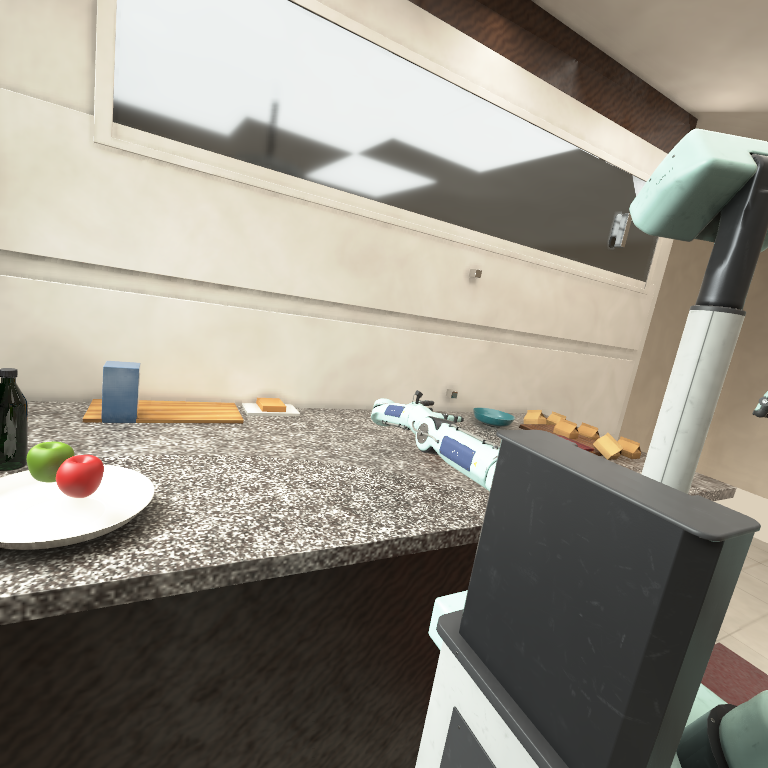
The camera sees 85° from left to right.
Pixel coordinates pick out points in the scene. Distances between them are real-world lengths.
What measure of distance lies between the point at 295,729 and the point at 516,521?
1.002 m

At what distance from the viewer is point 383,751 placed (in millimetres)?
1249

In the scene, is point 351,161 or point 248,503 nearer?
point 248,503

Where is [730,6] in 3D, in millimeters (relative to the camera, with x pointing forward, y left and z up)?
(1829, -1534, 1671)

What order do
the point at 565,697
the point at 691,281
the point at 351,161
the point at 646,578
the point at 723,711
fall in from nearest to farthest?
the point at 646,578
the point at 565,697
the point at 723,711
the point at 351,161
the point at 691,281

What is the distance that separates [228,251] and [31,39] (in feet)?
2.578

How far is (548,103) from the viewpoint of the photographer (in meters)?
2.163

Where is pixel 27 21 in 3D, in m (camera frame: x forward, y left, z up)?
(1.236, 1.066, 1.084)

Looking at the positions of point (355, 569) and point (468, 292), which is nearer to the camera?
point (355, 569)

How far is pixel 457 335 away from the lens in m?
2.250

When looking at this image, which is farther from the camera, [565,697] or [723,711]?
[723,711]

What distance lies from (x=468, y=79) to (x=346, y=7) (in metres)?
0.624

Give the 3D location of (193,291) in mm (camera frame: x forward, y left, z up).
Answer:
(1611, 743, 361)

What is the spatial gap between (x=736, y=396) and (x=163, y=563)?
636.4cm

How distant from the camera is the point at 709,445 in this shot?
5.257m

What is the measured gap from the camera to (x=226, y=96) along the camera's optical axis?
58.91 inches

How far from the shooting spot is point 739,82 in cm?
231.3

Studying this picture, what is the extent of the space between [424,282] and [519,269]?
24.90 inches

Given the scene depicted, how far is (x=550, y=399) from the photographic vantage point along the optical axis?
2.704 meters

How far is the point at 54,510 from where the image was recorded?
0.846 meters

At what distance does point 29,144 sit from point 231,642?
5.164 ft

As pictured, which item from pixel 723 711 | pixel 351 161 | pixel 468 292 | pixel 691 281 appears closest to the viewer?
pixel 723 711

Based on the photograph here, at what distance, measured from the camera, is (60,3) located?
125.9cm
